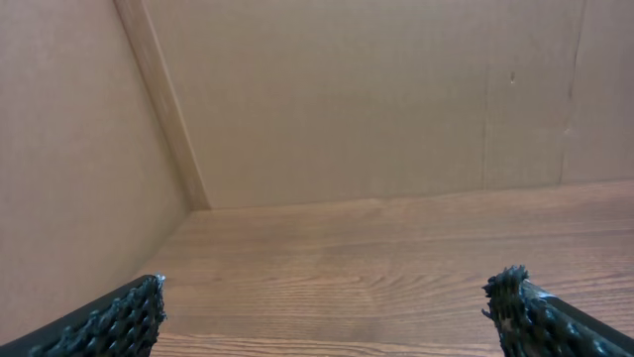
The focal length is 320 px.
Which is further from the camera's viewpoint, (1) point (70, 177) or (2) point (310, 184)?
(2) point (310, 184)

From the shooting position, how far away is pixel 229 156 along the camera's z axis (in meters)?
0.785

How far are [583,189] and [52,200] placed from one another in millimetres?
975

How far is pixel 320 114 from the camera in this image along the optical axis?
0.695 metres

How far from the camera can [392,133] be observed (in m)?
0.683

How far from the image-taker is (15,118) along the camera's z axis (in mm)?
497

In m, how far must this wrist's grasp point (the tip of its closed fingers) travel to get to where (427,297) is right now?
0.433

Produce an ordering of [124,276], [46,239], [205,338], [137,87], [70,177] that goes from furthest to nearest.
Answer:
[137,87] → [124,276] → [70,177] → [46,239] → [205,338]

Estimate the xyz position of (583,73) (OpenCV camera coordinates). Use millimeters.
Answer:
(475, -188, 569)

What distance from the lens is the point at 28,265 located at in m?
0.498

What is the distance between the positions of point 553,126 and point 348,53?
0.421m

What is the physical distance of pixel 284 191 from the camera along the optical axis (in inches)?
31.34

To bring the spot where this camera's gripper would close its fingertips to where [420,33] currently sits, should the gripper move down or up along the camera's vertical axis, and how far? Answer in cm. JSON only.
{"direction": "up", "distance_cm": 30.4}

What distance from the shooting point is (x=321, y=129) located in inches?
27.92

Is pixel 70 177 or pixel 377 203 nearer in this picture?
pixel 70 177

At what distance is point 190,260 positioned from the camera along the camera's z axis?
67.3cm

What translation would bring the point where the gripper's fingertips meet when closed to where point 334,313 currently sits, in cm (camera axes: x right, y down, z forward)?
(2.5, 16.6, 38.2)

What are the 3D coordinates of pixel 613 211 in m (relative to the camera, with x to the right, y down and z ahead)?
(0.515, 0.056, 0.554)

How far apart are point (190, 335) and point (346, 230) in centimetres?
33.3

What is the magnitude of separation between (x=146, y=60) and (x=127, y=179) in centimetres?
27.8

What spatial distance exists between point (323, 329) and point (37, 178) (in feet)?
1.697

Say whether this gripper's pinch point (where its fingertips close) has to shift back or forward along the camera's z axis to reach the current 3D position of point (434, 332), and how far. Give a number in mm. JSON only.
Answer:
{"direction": "forward", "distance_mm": 323}

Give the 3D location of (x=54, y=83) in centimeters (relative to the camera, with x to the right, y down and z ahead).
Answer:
(-46.4, -16.8, 56.2)

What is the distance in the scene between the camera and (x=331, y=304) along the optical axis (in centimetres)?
49.4

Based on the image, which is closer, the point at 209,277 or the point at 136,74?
the point at 209,277

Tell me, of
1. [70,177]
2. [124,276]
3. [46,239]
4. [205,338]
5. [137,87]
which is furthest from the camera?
[137,87]

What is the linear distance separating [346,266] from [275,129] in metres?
0.344
